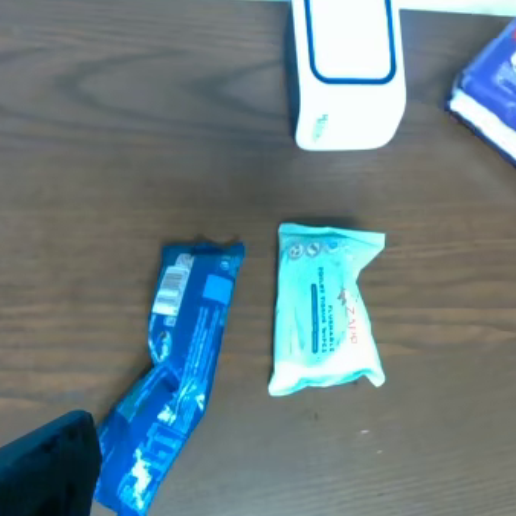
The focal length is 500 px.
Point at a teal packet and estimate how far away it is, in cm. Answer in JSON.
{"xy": [325, 354], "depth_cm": 34.2}
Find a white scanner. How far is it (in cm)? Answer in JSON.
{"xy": [350, 96], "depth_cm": 38.6}
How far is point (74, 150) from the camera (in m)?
0.38
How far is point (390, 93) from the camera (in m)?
0.40
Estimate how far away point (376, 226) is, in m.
0.42
